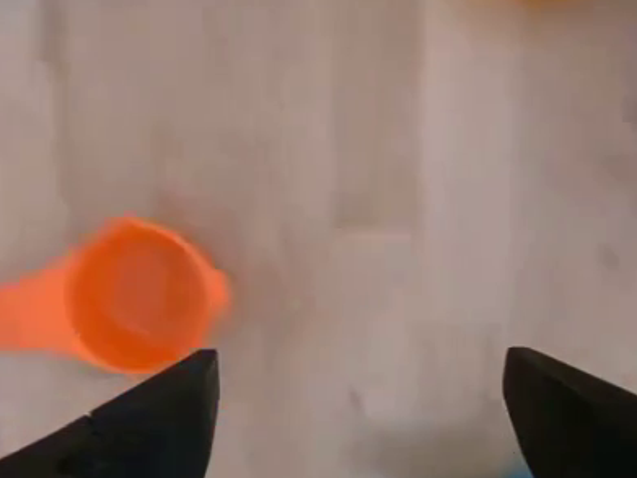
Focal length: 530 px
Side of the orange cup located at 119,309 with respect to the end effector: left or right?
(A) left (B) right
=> (A) left
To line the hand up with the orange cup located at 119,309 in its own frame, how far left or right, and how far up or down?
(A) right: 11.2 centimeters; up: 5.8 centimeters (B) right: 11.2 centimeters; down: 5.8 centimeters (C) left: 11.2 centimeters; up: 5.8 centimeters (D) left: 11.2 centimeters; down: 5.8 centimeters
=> (D) left: 11.2 centimeters; down: 5.8 centimeters
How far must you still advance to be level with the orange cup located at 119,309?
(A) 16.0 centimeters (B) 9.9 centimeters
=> (A) 16.0 centimeters
